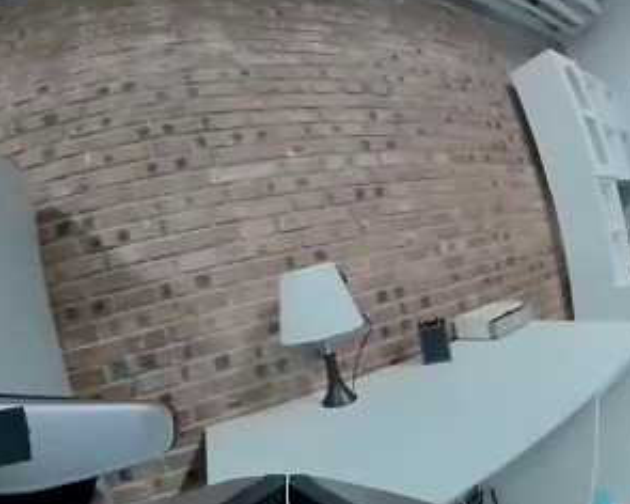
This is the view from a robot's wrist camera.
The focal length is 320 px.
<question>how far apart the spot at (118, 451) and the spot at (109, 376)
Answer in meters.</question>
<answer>About 0.81 m apart.</answer>
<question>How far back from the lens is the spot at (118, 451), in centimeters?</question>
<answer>About 9 cm.</answer>
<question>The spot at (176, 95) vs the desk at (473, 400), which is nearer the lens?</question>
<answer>Pretty sure it's the desk at (473, 400).</answer>
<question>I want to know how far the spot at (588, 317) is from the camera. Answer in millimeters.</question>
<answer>Estimated at 1302 mm.</answer>
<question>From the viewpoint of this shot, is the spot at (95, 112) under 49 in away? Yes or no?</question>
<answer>yes</answer>
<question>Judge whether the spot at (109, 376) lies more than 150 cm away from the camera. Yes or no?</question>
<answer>no</answer>
